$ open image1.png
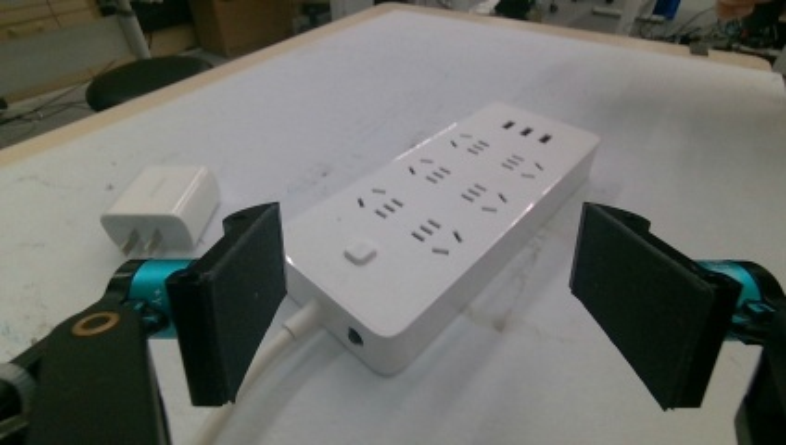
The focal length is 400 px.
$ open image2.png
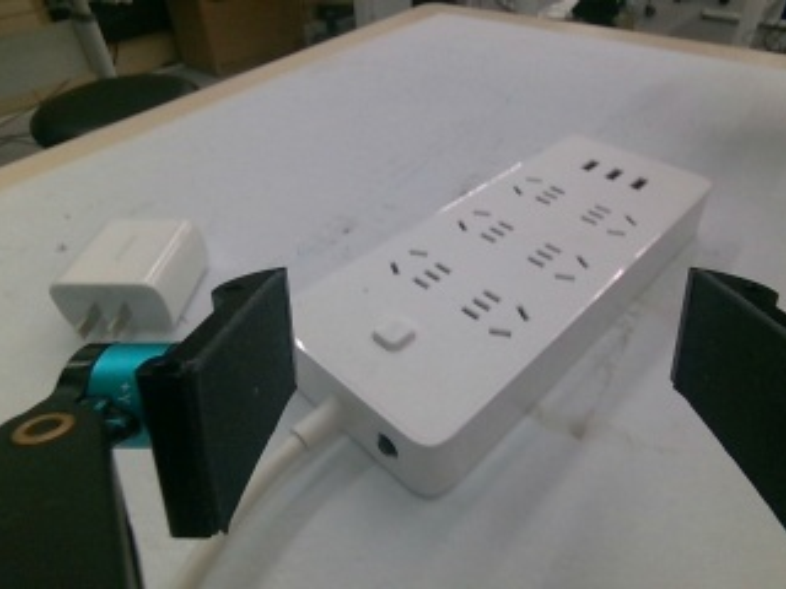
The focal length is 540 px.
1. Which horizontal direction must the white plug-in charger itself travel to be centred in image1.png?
right
